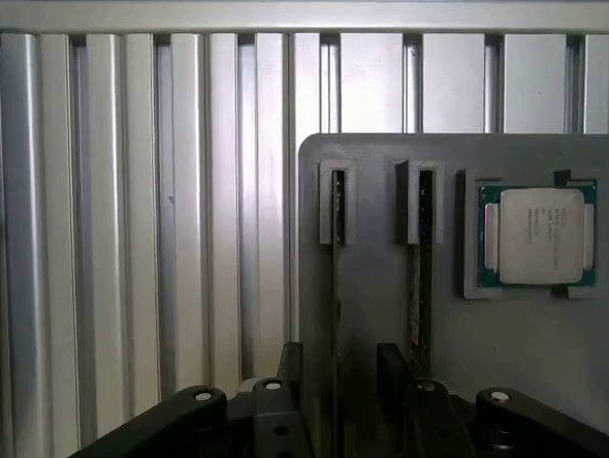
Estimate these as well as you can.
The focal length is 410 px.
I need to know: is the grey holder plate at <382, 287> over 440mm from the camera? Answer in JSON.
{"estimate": false}
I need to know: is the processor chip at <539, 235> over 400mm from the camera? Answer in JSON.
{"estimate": false}
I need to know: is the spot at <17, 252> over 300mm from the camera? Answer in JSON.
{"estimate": false}
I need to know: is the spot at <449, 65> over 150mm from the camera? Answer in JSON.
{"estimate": true}
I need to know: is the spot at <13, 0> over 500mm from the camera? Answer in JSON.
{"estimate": false}
